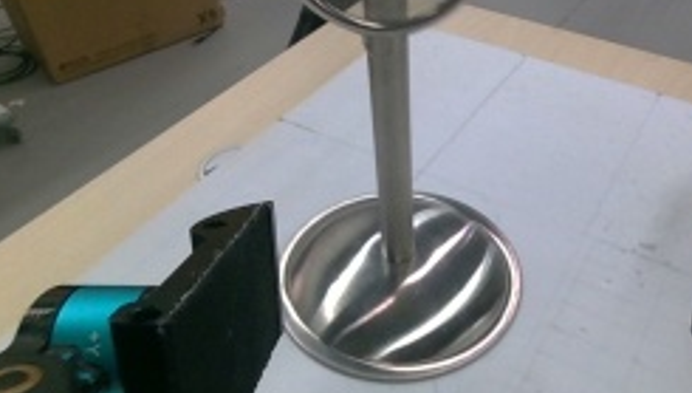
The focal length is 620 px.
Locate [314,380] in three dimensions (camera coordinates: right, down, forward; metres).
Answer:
(-0.015, 0.096, 0.323)

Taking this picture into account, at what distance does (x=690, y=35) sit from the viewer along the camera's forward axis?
183.8 centimetres

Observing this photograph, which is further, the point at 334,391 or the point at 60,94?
the point at 60,94

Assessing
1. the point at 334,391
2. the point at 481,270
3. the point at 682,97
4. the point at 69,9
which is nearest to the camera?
the point at 334,391

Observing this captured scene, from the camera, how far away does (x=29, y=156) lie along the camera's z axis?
4.970 feet

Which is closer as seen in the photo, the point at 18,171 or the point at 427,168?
the point at 427,168

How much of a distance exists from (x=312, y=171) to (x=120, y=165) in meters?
0.155

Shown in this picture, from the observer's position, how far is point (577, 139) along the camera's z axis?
0.458 metres

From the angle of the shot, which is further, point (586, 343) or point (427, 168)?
point (427, 168)

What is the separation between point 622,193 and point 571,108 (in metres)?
0.107

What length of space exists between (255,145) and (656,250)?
0.295m

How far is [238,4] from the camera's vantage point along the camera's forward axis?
2.102m

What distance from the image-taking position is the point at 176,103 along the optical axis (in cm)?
166.2

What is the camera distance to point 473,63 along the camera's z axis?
551 mm

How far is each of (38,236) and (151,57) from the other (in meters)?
1.511

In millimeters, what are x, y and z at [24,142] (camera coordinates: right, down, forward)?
(-750, -125, 1560)

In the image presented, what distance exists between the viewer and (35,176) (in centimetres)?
146.0

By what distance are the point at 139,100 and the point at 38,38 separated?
0.925 feet

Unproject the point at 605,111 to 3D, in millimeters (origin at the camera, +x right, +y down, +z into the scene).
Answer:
(214, -70, 483)

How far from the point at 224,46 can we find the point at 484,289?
1669 millimetres

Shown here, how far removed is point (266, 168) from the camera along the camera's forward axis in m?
0.456

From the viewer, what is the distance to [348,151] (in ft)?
1.526

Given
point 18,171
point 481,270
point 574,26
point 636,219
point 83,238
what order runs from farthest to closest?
point 574,26
point 18,171
point 83,238
point 636,219
point 481,270
